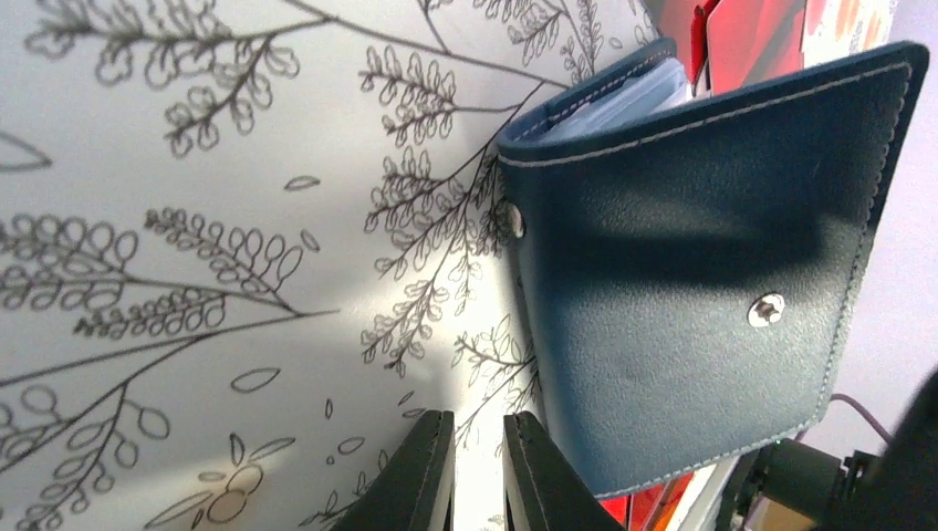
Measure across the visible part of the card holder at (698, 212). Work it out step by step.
Physical span ≈ 7.1 cm
Edge pixels: (523, 288), (876, 226)
Apparent span = √((876 - 523)² + (288 - 226)²) = 358 px
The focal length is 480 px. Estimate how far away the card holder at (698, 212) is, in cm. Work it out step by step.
Distance = focal length × physical span / apparent span = 480 × 7.1 / 358 = 9.5 cm
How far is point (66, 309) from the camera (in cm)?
4.8
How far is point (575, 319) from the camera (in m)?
0.096
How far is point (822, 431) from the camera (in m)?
0.727
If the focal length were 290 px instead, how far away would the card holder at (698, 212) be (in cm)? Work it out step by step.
Distance = focal length × physical span / apparent span = 290 × 7.1 / 358 = 5.8 cm
